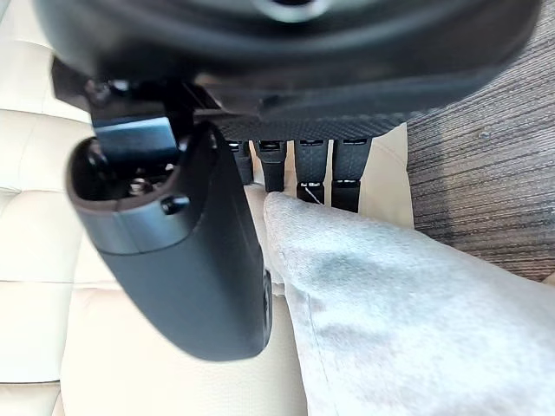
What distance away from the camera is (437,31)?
0.138ft

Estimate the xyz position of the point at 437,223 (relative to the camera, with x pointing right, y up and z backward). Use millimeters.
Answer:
(238, -18, -404)

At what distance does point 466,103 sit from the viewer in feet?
1.35

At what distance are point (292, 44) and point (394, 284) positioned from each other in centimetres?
8.0

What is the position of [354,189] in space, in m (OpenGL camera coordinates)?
(0.039, 0.012, -0.144)

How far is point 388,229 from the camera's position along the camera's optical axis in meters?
0.10

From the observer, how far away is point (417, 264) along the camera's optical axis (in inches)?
3.55

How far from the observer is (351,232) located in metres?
0.10

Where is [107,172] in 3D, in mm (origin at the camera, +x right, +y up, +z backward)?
(-33, 7, -49)

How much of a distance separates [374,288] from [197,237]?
0.227ft

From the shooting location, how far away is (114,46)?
0.04 metres

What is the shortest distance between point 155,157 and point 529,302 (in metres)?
0.11

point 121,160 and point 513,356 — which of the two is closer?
point 121,160

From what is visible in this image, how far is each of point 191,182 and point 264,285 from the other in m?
0.05

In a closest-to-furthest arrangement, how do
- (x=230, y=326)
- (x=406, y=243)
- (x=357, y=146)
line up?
(x=230, y=326), (x=406, y=243), (x=357, y=146)

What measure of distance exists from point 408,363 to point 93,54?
11.3 centimetres

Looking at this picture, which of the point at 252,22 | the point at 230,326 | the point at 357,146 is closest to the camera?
the point at 252,22

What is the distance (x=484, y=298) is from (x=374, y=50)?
8.2 centimetres

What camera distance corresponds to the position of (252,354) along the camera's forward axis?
0.257 feet

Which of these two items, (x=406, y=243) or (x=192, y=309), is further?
(x=406, y=243)

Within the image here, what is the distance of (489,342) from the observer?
77 mm

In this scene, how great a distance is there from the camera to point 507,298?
0.268 ft
